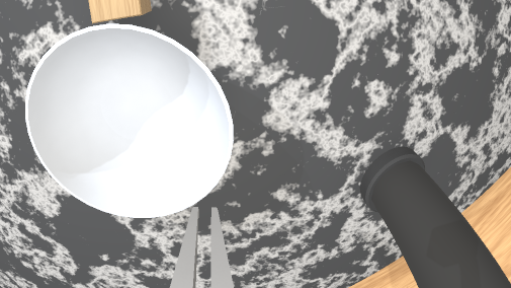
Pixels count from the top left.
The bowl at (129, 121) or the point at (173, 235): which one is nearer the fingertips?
the bowl
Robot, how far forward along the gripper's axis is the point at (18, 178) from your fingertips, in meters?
approx. 0.145 meters
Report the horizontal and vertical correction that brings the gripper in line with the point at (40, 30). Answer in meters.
left 0.157 meters, up 0.065 meters
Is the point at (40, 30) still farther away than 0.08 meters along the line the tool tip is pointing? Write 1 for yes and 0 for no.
1
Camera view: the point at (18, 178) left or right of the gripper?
left
